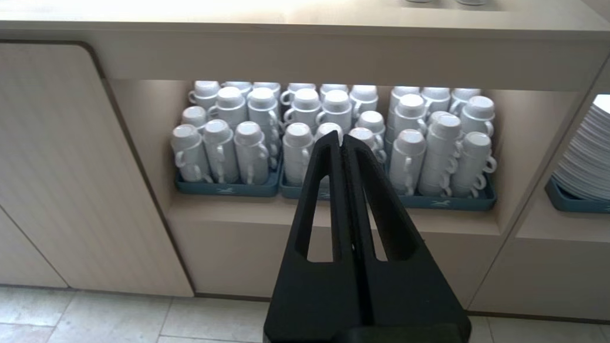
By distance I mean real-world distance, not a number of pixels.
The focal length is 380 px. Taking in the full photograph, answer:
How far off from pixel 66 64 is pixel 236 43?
0.296 m

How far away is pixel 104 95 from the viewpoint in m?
0.672

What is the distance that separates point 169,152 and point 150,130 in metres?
0.109

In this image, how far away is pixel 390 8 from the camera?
1.985 feet

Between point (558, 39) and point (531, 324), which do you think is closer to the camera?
point (558, 39)

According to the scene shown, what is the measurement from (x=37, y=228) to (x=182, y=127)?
1.563 feet

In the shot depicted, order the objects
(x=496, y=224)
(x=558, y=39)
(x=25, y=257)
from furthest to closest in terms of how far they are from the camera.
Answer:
(x=25, y=257) > (x=496, y=224) > (x=558, y=39)

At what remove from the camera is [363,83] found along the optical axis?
626 millimetres

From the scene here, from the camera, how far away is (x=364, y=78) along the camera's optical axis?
0.618 m

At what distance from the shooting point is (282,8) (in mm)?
607

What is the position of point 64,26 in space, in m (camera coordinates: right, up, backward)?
(-0.376, 0.227, -0.594)

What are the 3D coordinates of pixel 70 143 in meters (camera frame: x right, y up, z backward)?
(-0.467, 0.057, -0.761)

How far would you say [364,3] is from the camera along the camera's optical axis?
2.033 ft

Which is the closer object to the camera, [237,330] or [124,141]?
[124,141]

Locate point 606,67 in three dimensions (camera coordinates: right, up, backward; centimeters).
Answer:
(46.1, 16.0, -57.4)

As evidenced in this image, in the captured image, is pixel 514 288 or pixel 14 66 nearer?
pixel 14 66

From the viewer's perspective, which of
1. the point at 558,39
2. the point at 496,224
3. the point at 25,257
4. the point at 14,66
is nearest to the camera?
the point at 558,39

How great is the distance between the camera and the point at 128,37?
601 mm

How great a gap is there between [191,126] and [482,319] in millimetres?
1000

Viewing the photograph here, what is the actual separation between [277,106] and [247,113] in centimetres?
7.9

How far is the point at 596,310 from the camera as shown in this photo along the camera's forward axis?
107.6 centimetres

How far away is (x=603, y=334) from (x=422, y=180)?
756mm

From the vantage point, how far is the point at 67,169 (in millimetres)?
818
